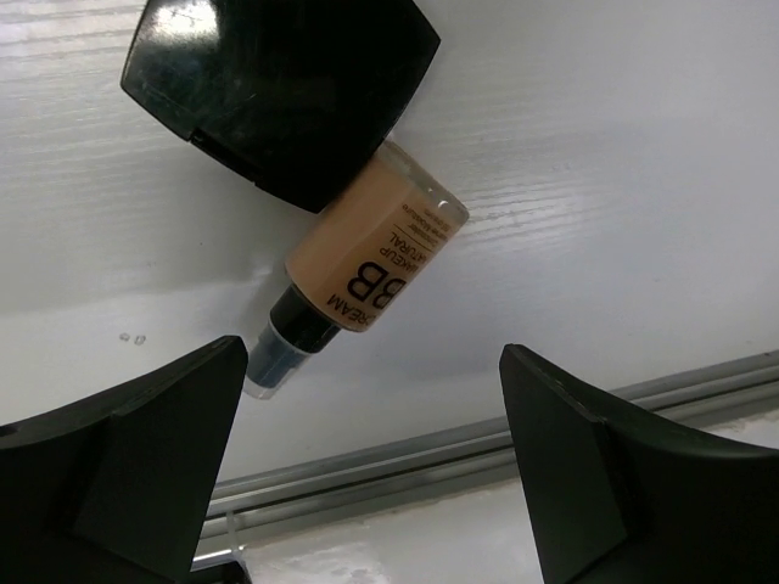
If the image were displayed upside down on a monitor, which of the black square compact seen at 280,85 or the beige BB cream tube seen at 371,256 would a viewer see further up the screen?
=> the beige BB cream tube
If this photo were flipped upside down, would the black square compact seen at 280,85 appear below the beige BB cream tube seen at 371,256?
=> yes
